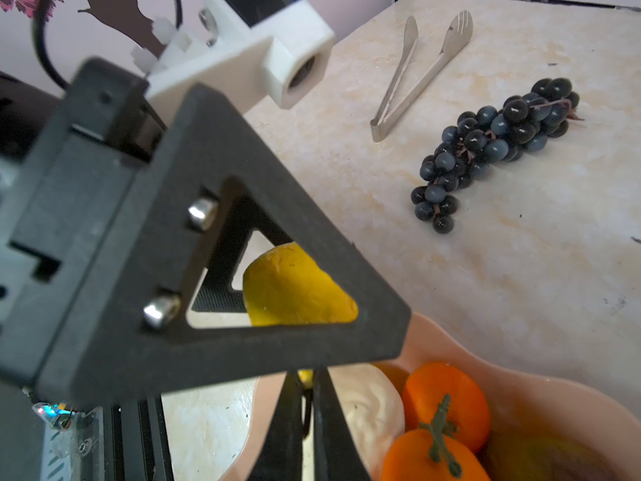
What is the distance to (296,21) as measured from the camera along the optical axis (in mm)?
104

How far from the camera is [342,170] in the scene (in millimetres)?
354

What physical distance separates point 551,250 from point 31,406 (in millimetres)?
555

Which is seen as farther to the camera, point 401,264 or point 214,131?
point 401,264

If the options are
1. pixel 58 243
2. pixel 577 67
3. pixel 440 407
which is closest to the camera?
pixel 58 243

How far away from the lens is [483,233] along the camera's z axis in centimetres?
26.1

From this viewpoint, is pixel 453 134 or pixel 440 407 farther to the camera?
pixel 453 134

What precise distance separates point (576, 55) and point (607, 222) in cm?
23.7

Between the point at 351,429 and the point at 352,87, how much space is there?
0.45 meters

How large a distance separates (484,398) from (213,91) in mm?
191

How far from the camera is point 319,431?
2.71 inches

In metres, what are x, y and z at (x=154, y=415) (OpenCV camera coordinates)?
(-0.162, 0.158, 0.261)

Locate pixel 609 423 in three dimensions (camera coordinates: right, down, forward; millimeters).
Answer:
(131, 77, 134)

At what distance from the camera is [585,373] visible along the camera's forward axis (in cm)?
19.5

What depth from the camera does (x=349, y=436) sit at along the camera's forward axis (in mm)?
67

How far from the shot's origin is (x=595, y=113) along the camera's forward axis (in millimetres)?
291

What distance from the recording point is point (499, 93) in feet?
1.13

